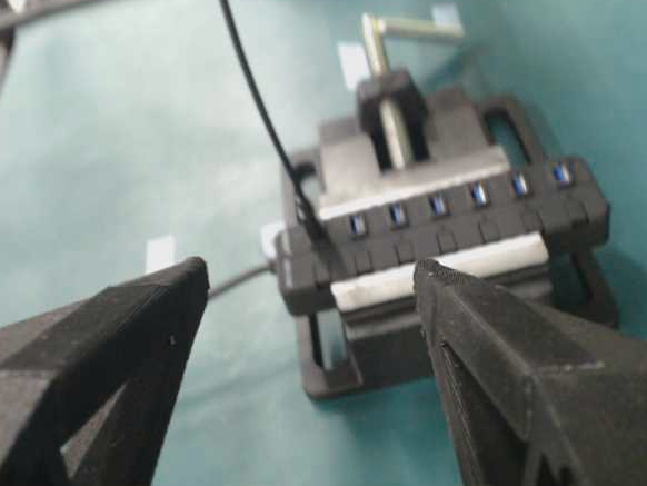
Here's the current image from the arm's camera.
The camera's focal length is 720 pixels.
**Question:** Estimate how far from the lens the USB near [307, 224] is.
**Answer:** 36.0 centimetres

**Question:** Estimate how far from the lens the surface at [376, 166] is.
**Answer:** 43.7 centimetres

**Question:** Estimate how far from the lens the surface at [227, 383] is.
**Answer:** 40.0 centimetres

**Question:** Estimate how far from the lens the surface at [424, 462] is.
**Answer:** 34.1 centimetres

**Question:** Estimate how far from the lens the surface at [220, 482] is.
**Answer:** 36.1 centimetres

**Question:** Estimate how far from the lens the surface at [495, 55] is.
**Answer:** 52.5 centimetres

